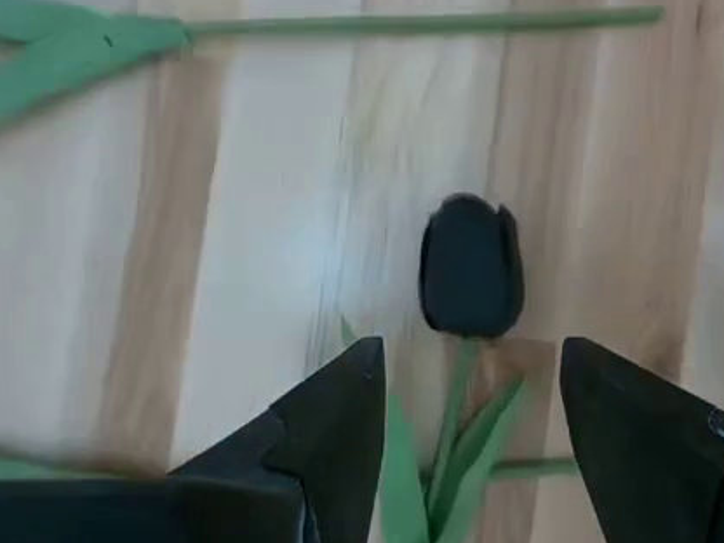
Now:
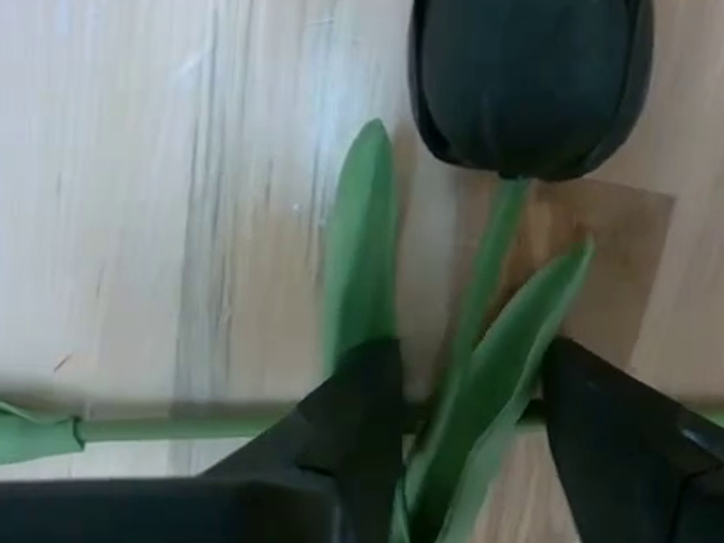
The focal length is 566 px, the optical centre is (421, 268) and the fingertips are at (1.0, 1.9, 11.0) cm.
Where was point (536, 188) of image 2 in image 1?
[485, 346]
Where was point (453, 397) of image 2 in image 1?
[445, 461]
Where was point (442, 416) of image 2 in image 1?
[439, 475]
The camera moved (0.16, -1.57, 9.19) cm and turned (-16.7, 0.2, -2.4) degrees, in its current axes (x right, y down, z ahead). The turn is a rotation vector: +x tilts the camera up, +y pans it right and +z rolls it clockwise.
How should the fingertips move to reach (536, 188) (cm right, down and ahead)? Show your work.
Same point in image 1: (485, 346)
Lens distortion: small
With the camera's turn undone = (485, 346) rotated by (16.7, -0.2, 2.4) degrees = (483, 182)
Parallax in x = 483 - 536 = -53 px
Pixels from centre = 483 - 421 = 62 px
Depth = (focal length · move right - pixels from centre · move ahead) / parallax = (566 · 0.16 - 62 · 9.19) / (-53) = (90.56 - 569.78) / (-53) = -479.22 / (-53) = 9.0 cm
Right of the camera = (x - centre x) · depth / focal length = (536 - 421) · 9.0 / 566 = 1.8 cm
Down from the camera = (y - centre y) · depth / focal length = (188 - 268) · 9.0 / 566 = -1.3 cm
From the fingertips = (right, down, depth) - fingertips = (1.8, -1.3, 9.0) - (1.0, 1.9, 11.0) = (0.8, -3.2, -2.0) cm
Between the fingers? no
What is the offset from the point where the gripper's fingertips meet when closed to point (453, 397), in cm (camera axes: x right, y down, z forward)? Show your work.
Same point in image 1: (445, 461)
Lens distortion: small
With the camera's turn undone = (445, 461) rotated by (16.7, -0.2, 2.4) degrees = (437, 290)
Parallax in y = 290 - 397 = -107 px
Pixels from centre = 290 - 268 = 22 px
Depth = (focal length · move down - pixels from centre · move ahead) / parallax = (566 · (-1.57) - 22 · 9.19) / (-107) = (-888.62 - 202.18) / (-107) = -1090.8 / (-107) = 10.2 cm
Right of the camera = (x - centre x) · depth / focal length = (453 - 421) · 10.2 / 566 = 0.6 cm
Down from the camera = (y - centre y) · depth / focal length = (397 - 268) · 10.2 / 566 = 2.3 cm
From the fingertips = (right, down, depth) - fingertips = (0.6, 2.3, 10.2) - (1.0, 1.9, 11.0) = (-0.4, 0.4, -0.8) cm
Between the fingers? yes
